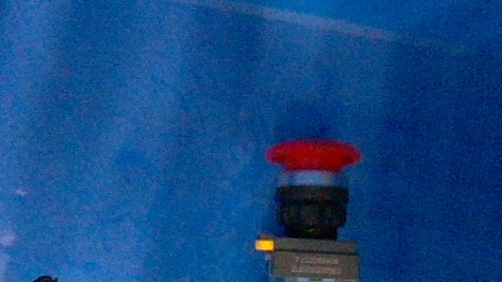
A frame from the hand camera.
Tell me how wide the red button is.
About 13 mm

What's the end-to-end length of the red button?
About 43 mm

